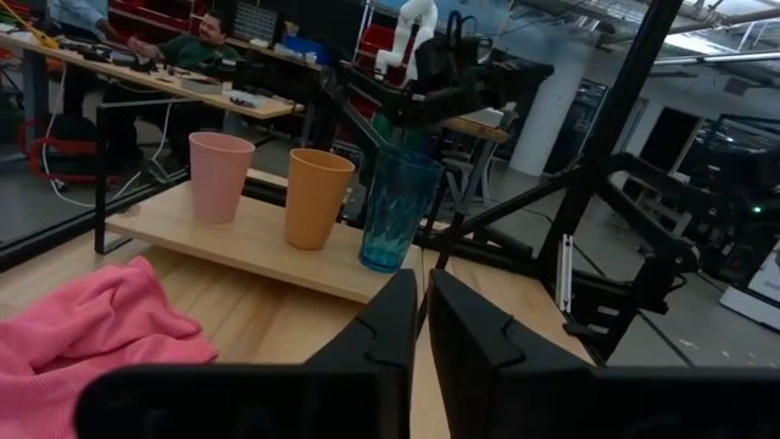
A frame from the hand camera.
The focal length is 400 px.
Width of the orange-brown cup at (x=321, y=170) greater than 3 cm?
yep
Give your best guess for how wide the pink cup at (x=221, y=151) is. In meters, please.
0.066 m
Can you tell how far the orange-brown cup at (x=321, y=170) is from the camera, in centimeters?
48.3 cm
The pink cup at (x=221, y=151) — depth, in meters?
0.492 m
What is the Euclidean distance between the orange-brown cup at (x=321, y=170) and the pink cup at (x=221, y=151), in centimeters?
13.0 cm
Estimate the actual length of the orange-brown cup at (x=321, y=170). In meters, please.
0.133 m
